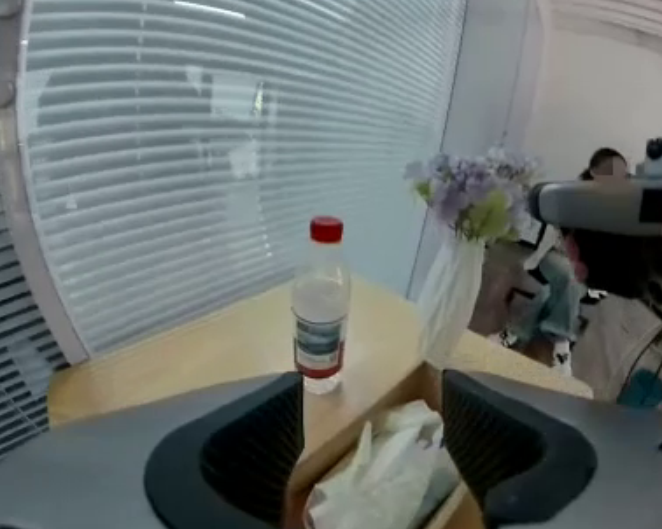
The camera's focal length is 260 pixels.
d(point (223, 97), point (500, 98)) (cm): 149.0
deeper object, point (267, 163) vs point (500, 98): point (500, 98)
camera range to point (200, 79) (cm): 31.2
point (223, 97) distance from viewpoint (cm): 34.6
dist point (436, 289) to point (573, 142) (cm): 294.3
